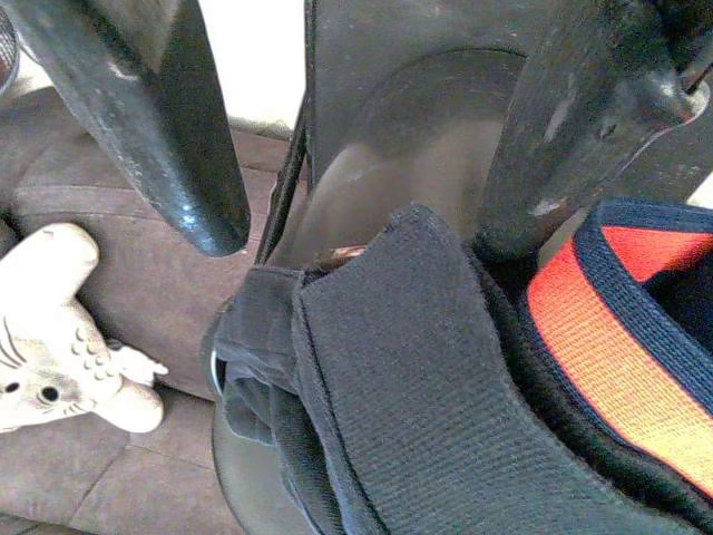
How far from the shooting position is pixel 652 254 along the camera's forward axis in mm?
85

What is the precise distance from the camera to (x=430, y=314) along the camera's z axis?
73mm

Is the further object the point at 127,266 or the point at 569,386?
the point at 127,266

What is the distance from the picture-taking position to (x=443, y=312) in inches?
2.83

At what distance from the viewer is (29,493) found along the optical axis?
583 mm

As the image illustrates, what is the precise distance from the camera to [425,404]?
0.251ft

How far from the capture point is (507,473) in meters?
0.072

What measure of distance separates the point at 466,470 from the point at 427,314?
27 mm

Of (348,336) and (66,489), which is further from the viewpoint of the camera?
(66,489)

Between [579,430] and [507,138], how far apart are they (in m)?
0.051

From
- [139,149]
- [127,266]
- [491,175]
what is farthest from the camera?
[127,266]

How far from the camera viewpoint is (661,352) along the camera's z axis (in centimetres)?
6.7

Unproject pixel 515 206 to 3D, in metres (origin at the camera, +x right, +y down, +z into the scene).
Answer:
(0.028, -0.010, 0.079)

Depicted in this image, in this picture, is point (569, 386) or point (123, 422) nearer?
point (569, 386)

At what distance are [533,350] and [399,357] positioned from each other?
0.082ft

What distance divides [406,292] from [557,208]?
28mm

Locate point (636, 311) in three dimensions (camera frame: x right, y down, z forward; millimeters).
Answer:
(44, 8, 70)

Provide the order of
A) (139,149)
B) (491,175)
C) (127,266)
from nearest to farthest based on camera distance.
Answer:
(139,149), (491,175), (127,266)

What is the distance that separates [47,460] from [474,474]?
2.350ft

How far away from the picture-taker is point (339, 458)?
0.080 m

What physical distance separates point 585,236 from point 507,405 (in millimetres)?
33

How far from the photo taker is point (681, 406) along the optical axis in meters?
0.066

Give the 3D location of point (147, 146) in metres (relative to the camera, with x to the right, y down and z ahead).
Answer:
(-0.028, -0.016, 0.061)
